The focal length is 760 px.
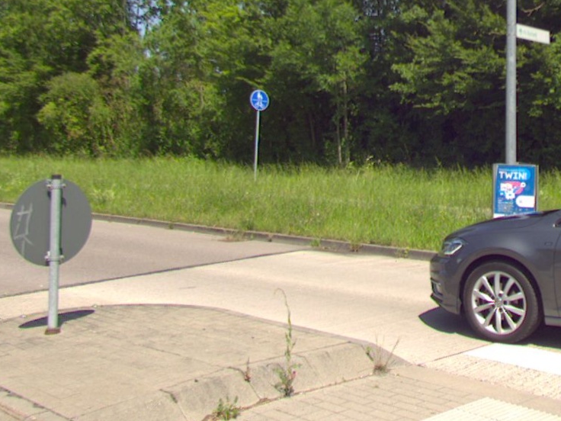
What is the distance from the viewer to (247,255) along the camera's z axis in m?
12.1

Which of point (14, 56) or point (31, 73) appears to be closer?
point (31, 73)

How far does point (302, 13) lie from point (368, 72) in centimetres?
345

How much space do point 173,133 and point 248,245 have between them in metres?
22.3

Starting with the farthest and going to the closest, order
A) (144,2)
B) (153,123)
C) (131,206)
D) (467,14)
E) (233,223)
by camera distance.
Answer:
(144,2) > (153,123) > (467,14) > (131,206) > (233,223)

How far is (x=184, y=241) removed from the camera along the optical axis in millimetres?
14271

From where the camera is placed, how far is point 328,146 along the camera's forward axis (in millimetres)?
27874

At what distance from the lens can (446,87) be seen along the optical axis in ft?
68.7

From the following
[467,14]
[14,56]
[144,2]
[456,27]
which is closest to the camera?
[467,14]

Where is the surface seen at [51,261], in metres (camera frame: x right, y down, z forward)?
(-3.02, 0.63, 11.22)

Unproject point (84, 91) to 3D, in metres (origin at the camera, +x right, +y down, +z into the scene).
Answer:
(-8.92, -5.41, 37.29)

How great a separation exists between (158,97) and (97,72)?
28.2 feet

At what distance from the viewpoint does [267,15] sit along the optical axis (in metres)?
29.2

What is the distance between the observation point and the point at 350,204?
13.8m

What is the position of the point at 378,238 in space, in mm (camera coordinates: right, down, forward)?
(1528, 423, 11820)

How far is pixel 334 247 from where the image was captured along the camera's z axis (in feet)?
39.8

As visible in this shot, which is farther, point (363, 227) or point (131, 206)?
point (131, 206)

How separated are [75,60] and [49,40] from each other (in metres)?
2.37

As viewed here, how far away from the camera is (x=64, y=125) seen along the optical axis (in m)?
42.4

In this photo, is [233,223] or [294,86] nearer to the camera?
[233,223]

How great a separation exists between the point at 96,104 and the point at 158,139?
14.6 feet

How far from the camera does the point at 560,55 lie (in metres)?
19.1

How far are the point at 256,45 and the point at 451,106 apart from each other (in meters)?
7.77
